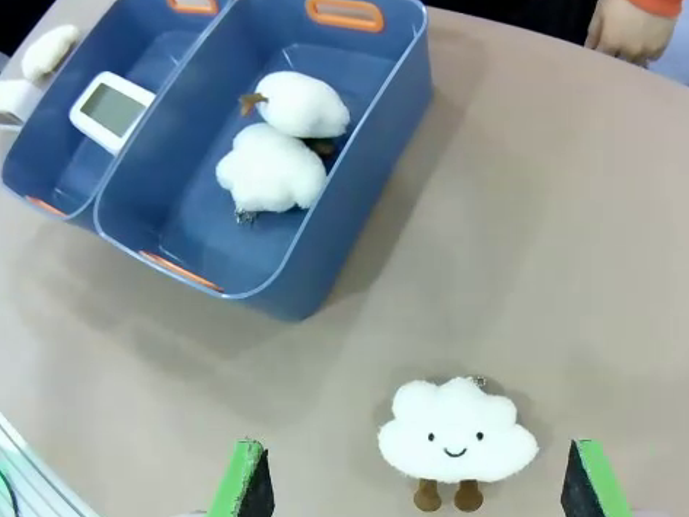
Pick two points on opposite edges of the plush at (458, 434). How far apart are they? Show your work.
True size: about 8.7 cm
Edge pixels: (402, 473), (510, 399)
Apparent size = sqrt((510 - 402)^2 + (473 - 399)^2) = 131 px
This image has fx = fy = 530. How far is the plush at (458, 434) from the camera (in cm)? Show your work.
Distance = focal length * true size / apparent size = 530 * 8.7 / 131 = 35.2 cm
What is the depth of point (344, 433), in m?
0.392
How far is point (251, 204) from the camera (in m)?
0.409
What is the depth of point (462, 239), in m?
0.410
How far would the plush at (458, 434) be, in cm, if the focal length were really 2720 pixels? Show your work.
Distance = focal length * true size / apparent size = 2720 * 8.7 / 131 = 180.6 cm
